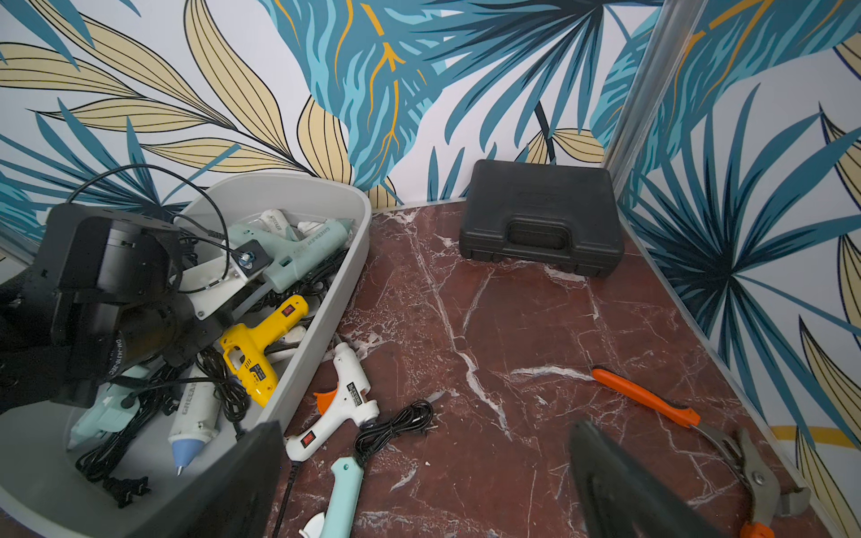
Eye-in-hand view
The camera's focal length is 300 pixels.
- Which way, left or right, should the robot turn its wrist to bring the large light-grey plastic storage box at column 64, row 507 to the middle of the picture?
[1] left
[2] right
- 1
- If the large light-grey plastic storage box at column 64, row 507 gets towed away from the middle of the image, which side goes first, left or right?
[1] left
[2] right
- 1
